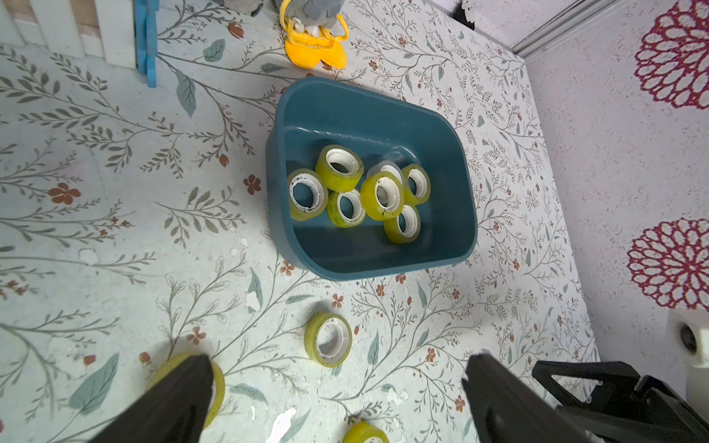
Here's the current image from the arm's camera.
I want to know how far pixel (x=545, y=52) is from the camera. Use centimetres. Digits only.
73.7
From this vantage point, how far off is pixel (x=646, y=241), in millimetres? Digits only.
609
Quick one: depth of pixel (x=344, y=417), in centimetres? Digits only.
28.1
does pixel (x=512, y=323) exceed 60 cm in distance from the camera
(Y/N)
N
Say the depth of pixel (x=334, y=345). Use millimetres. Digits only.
279
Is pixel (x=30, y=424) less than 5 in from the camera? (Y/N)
N
